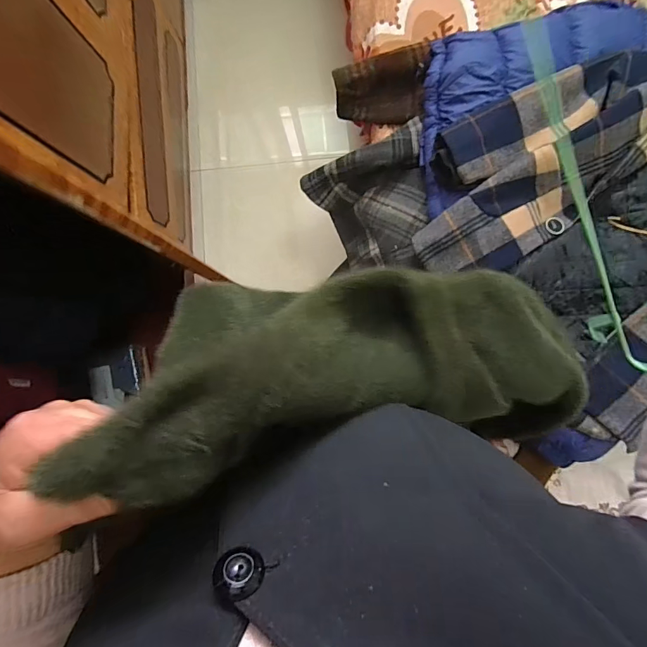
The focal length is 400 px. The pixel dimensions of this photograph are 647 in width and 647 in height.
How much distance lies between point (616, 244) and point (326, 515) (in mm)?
639

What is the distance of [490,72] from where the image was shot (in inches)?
25.33

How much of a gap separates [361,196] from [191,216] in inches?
31.44

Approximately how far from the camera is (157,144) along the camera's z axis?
1064 mm

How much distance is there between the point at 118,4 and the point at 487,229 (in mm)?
1040

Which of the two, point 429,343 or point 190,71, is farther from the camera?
point 190,71

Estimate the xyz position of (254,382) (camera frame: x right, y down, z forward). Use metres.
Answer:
(-0.038, 0.033, 0.220)

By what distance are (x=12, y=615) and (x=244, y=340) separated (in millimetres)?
211

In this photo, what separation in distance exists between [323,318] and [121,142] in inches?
33.14

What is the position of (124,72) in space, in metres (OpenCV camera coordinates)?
(-0.469, -0.591, 0.942)

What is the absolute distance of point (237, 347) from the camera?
222 millimetres

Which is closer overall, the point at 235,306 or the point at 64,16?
the point at 235,306

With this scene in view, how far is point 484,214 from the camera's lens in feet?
2.016

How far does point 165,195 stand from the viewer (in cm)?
109.2

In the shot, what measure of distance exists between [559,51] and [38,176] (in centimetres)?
77.3

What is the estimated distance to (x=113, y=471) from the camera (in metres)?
0.172

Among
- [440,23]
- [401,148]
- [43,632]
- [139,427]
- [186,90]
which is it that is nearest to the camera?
[139,427]

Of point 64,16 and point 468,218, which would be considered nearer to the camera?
point 468,218

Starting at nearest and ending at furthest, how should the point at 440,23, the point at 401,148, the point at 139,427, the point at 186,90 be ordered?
the point at 139,427, the point at 401,148, the point at 440,23, the point at 186,90

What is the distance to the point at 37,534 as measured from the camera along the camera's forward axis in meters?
0.187

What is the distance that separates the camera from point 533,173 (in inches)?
23.94

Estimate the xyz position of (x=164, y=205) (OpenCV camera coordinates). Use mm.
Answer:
(-430, -320, 1083)

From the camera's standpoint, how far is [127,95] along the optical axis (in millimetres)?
942
